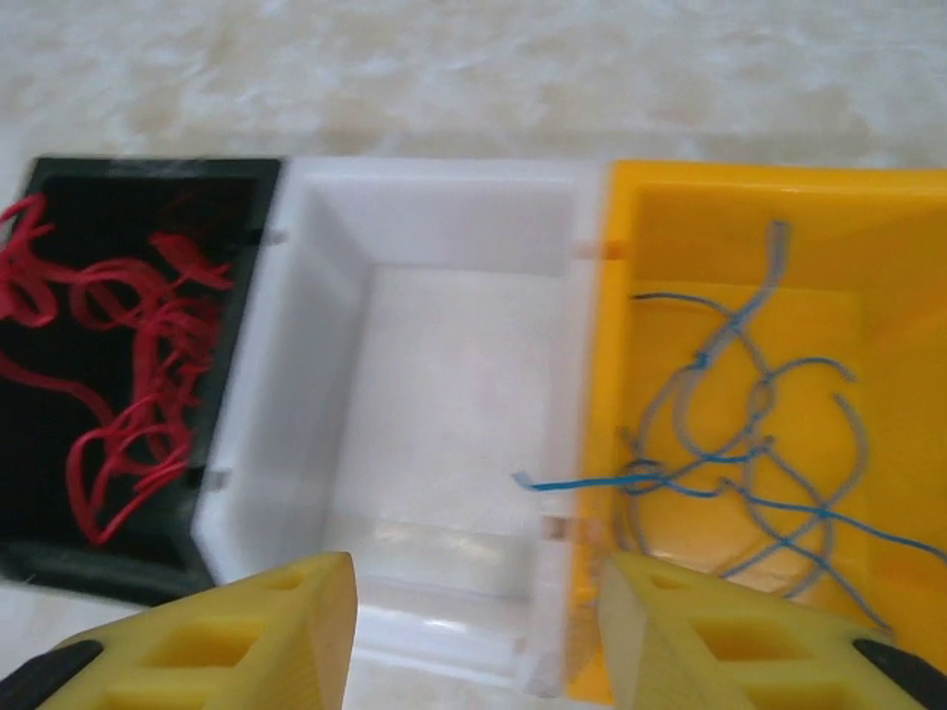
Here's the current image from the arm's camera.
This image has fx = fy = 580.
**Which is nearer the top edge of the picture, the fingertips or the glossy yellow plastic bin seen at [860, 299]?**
The glossy yellow plastic bin seen at [860, 299]

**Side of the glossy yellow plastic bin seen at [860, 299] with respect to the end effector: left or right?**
Right

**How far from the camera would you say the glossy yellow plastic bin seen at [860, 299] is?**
23.9 cm

